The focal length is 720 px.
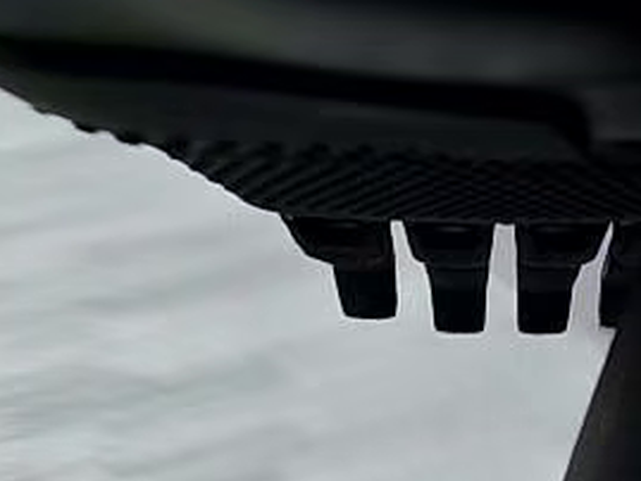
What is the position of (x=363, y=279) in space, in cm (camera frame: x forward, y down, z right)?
(14.2, 0.7, 0.8)

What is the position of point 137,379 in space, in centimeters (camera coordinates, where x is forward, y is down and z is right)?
(84.5, 15.6, -19.6)

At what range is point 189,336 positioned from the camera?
2.878ft

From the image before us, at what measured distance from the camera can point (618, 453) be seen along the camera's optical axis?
0.06m

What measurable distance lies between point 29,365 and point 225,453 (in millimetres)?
264

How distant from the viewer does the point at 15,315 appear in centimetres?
95.3

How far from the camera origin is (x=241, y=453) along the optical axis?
74.8 centimetres

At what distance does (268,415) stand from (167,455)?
104 millimetres

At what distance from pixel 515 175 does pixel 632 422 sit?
0.02 m

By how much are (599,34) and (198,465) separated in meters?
0.76

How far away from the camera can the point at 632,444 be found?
0.176ft

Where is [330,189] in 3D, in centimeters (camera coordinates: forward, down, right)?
(7.1, -0.4, 0.1)

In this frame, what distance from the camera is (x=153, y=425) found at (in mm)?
797

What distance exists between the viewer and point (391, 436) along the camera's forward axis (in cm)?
72.5

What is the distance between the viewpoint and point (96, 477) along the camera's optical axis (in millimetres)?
763

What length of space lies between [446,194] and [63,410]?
838 millimetres

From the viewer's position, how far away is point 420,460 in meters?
0.70
